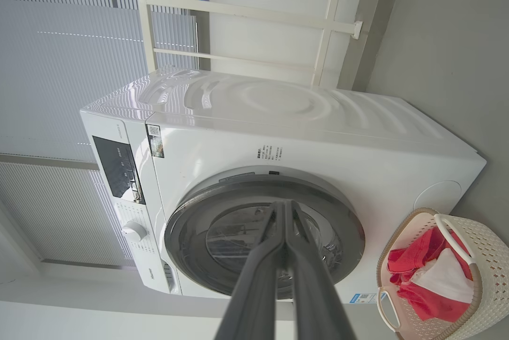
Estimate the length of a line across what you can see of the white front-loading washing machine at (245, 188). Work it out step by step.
Physical span: about 74.3 cm
Edges: (105, 174), (451, 209)
Span in pixels = sqrt((451 - 105)^2 + (209 - 174)^2) = 348 px
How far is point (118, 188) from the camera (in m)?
0.479
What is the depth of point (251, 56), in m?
1.185
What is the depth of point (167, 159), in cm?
44.2
